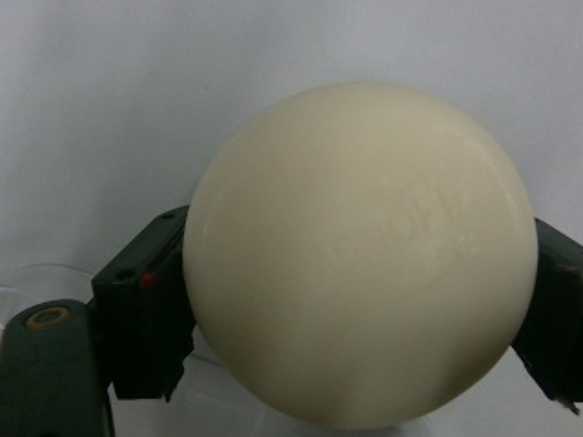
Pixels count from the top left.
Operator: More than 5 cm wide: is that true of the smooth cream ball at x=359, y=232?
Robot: Yes
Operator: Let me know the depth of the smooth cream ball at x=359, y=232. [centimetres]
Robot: 6.7 cm
